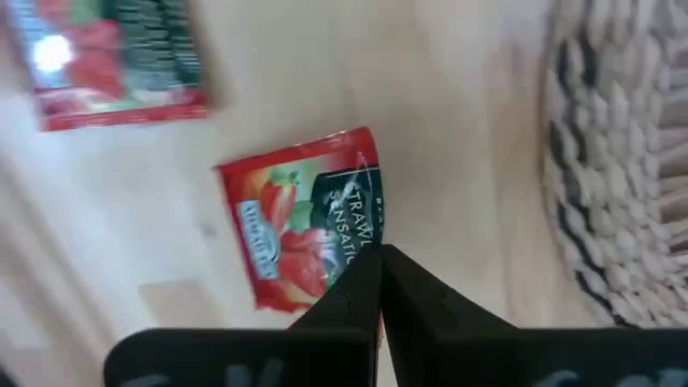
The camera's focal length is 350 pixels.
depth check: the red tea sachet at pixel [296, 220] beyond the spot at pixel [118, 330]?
no
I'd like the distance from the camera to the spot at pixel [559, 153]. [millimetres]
113 mm
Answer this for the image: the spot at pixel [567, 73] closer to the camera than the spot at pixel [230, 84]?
yes
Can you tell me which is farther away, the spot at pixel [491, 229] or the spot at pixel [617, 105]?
the spot at pixel [491, 229]
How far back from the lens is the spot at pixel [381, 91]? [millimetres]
118 mm
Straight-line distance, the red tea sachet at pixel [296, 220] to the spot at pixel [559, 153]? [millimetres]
96 mm
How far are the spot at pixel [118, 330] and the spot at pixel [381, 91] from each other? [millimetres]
194 mm
